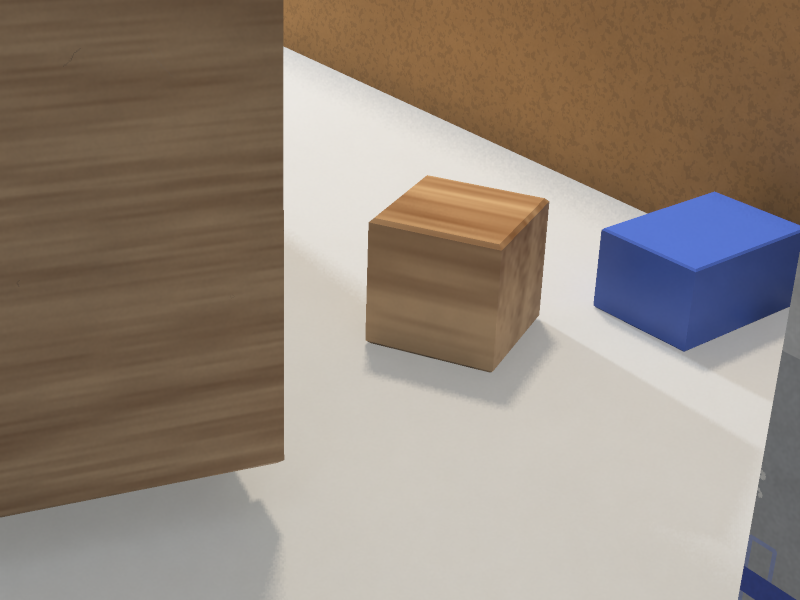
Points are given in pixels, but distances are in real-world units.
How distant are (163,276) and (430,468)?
0.241 feet

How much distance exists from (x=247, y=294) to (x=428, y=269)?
0.075 metres

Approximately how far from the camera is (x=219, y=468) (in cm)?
24.6

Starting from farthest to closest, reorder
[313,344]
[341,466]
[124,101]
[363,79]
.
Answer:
[363,79], [313,344], [341,466], [124,101]

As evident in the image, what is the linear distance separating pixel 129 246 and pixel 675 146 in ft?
0.646

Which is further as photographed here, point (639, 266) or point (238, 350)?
point (639, 266)

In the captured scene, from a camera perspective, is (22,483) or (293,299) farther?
(293,299)

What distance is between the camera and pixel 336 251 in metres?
0.361

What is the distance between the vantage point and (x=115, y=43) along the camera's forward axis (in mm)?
207

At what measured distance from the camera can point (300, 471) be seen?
27.0cm

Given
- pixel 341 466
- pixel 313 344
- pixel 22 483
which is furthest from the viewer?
pixel 313 344

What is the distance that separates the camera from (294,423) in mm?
285

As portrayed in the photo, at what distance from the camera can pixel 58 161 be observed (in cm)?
21.1

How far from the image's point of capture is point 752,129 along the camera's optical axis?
1.161 feet

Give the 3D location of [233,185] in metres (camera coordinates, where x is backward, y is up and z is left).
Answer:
(-0.224, 0.018, 0.027)

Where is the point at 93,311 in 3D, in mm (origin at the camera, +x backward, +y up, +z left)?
(-224, -2, 49)

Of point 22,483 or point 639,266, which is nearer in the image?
point 22,483

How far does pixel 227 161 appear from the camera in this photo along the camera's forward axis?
0.222 metres

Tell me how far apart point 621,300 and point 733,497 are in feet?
0.242

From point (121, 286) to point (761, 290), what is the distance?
167mm

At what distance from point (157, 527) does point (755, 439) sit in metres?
0.122

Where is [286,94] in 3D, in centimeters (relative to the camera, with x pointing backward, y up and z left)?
(-47.4, 7.0, 3.8)

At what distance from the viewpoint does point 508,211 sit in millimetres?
309
